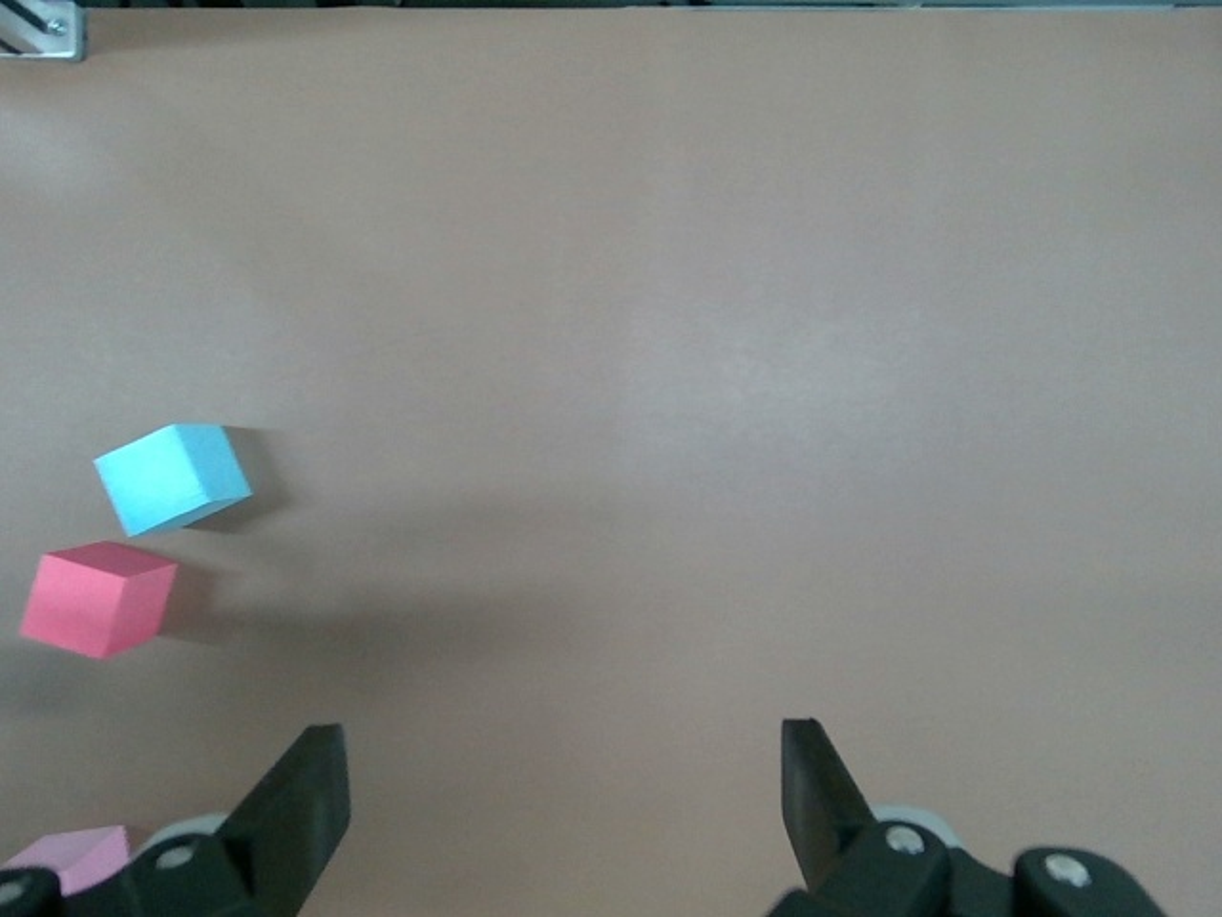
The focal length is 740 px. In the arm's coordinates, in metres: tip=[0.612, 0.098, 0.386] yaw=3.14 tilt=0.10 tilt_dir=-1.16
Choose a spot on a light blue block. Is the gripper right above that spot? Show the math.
Light blue block: at (170, 478)
Spot straight below the gripper: (618, 529)
Error right in the picture: about -0.301 m
Error up in the picture: about 0.045 m
Picture right, in the arm's axes = (cos(yaw), sin(yaw)) = (cos(3.14), sin(3.14)) = (-1.000, 0.002)
Picture up, in the arm's axes = (-sin(yaw), cos(yaw)) = (-0.002, -1.000)
Move = error right * picture right + error up * picture up = -0.301 * (-1.000, 0.002) + 0.045 * (-0.002, -1.000) = (0.301, -0.046) m
New position = tip + move = (0.612, 0.098) + (0.301, -0.046) = (0.913, 0.052) m
Length of the move = sqrt(0.301^2 + (-0.046)^2) = 0.304 m
Lined up (within 0.02 m)? 0.304 >= 0.02, so no
